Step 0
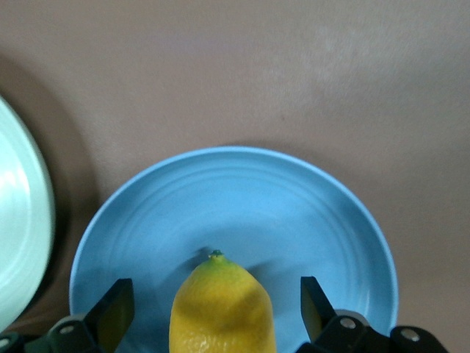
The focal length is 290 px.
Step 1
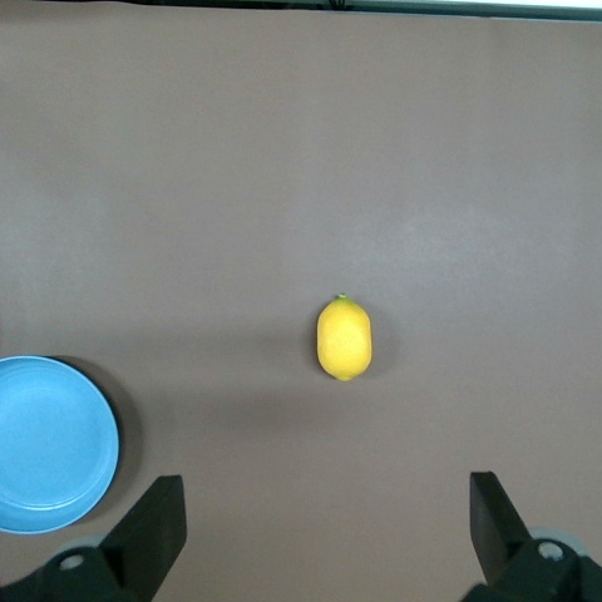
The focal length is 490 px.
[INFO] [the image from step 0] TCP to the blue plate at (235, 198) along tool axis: 1.6 centimeters
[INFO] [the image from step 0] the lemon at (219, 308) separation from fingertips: 2.3 centimeters
